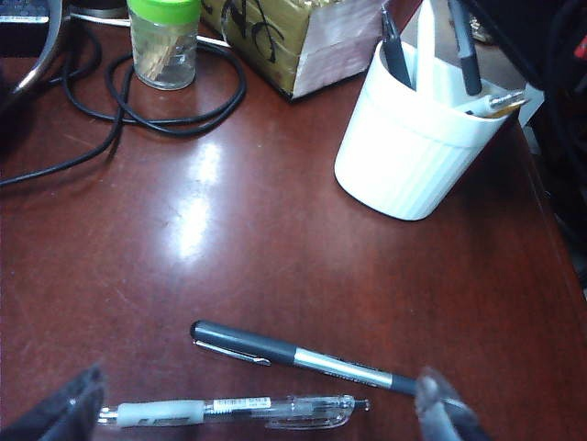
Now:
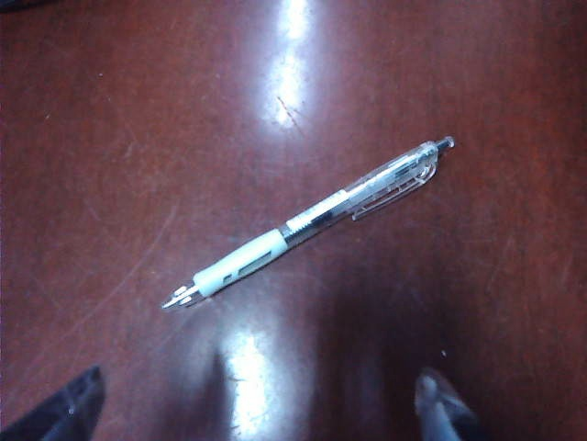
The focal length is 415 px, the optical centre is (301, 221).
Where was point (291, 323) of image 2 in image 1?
out of view
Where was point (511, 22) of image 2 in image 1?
[357, 254]
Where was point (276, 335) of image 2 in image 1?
out of view
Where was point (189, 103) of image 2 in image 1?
[93, 302]
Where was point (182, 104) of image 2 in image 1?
[87, 302]
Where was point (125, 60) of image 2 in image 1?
[39, 257]
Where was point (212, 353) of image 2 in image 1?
out of view
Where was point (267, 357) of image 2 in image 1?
out of view
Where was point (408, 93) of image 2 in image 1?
[281, 304]
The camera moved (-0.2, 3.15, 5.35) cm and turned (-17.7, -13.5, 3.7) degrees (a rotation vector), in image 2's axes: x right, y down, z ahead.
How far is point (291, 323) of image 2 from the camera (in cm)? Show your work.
Match in image 1: out of view, so can't triangulate
Estimated depth: about 17.2 cm
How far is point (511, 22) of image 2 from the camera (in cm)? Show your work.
Match in image 1: (357, 254)
Lens distortion: small
Without the rotation = (357, 254) rotated by (17.7, 13.5, -3.7) degrees = (463, 114)
Parallax in y = 114 - 22 = 92 px
Pixels from centre = 114 - 221 = -107 px
Depth = (focal length * move down - pixels from centre * move ahead) / parallax = (415 * 3.15 - (-107) * 5.35) / 92 = (1307.25 - (-572.45)) / 92 = 1879.7 / 92 = 20.4 cm
